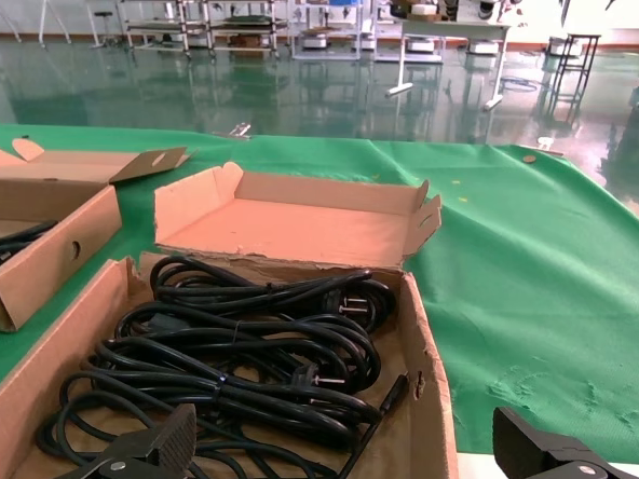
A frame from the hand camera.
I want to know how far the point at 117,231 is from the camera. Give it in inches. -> 19.0 in.
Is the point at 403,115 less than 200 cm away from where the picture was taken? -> Nope.
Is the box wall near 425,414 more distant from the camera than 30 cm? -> Nope.
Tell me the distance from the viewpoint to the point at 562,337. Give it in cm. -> 33.1 cm.
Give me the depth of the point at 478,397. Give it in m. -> 0.284 m.
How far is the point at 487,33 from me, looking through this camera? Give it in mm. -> 2952 mm.
